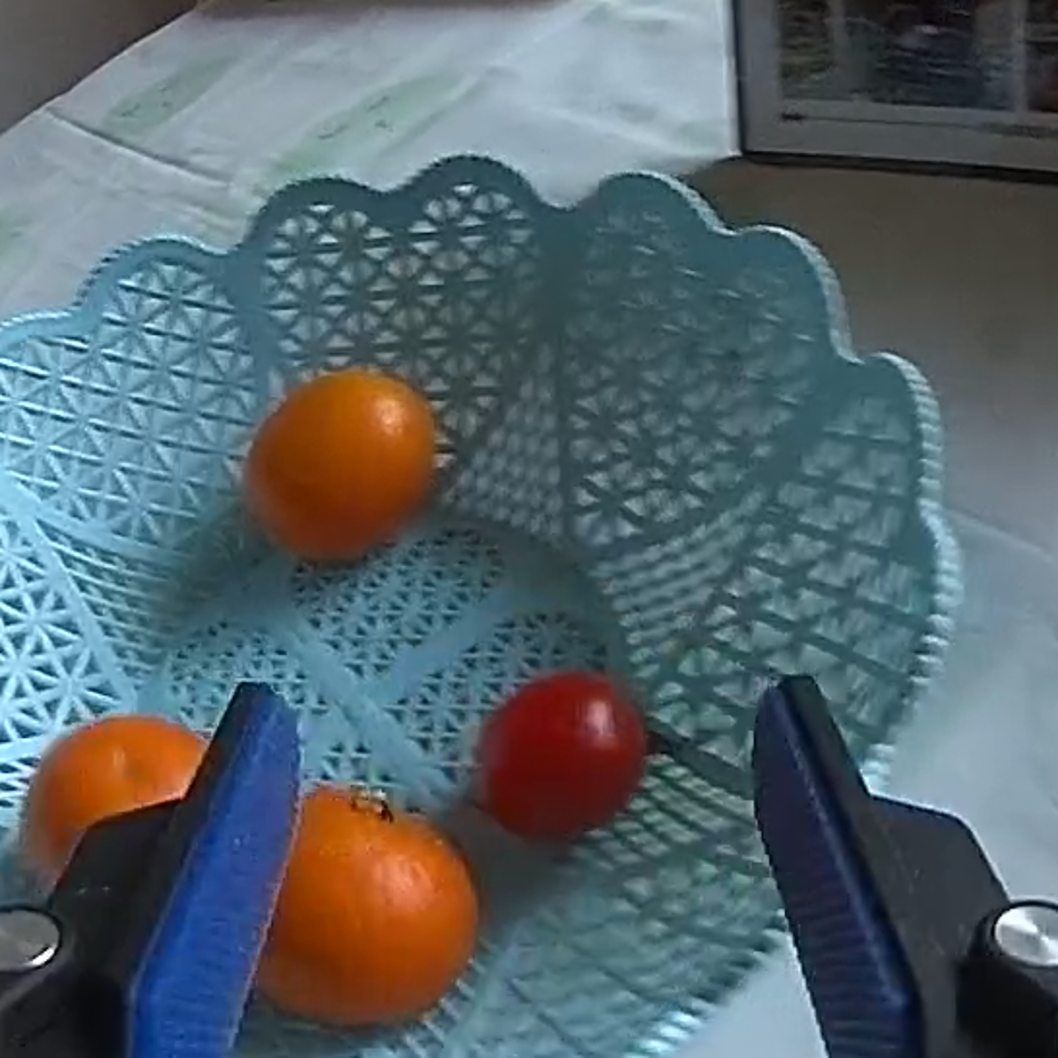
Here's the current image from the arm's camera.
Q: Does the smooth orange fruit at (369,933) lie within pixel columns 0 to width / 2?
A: yes
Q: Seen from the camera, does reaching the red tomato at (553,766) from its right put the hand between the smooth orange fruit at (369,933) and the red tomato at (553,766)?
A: no
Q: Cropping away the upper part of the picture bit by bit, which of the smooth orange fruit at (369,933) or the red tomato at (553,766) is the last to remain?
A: the smooth orange fruit
